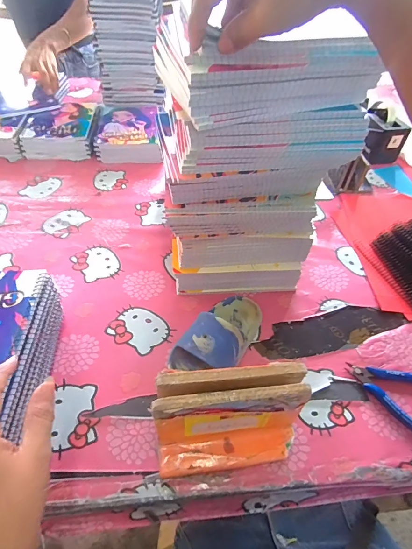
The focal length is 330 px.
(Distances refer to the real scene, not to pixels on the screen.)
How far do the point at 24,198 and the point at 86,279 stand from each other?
279mm

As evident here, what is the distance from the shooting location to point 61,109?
0.862m

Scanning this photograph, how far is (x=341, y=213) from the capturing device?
70.7cm

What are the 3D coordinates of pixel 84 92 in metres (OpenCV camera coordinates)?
(-0.388, -0.580, 1.057)

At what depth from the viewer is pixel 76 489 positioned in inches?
14.12

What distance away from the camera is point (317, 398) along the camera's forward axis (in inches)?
17.42

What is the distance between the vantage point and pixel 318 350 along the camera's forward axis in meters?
0.488

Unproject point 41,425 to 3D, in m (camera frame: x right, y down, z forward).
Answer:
(-0.124, 0.114, 0.251)

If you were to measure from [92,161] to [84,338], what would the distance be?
48.2 centimetres

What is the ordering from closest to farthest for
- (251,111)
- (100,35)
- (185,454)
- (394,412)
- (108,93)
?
(251,111), (185,454), (394,412), (100,35), (108,93)

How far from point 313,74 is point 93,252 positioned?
1.443 feet

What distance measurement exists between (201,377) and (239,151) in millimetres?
243

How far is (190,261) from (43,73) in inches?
30.04

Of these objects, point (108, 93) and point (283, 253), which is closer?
point (283, 253)

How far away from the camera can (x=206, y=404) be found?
0.319 m

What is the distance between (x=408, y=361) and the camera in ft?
1.569

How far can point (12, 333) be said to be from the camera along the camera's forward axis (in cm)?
35.8

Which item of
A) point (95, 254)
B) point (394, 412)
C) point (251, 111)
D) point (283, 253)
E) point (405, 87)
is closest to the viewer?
point (405, 87)

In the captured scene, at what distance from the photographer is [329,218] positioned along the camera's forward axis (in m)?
0.685

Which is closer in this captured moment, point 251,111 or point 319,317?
point 251,111

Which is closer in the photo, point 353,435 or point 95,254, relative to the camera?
point 353,435

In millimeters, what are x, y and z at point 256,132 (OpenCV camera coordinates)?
(53, -150, 351)

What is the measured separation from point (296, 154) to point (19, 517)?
0.398m
